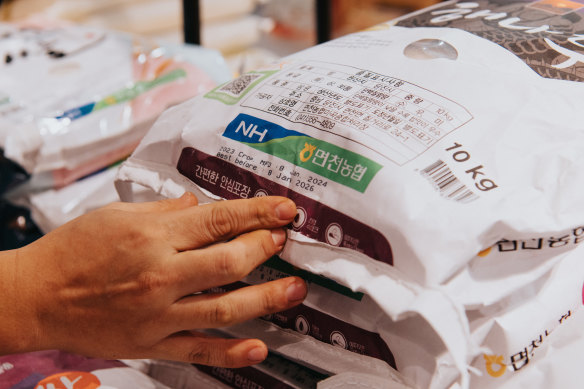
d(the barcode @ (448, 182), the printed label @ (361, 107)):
80 mm
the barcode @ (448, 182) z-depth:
503 mm
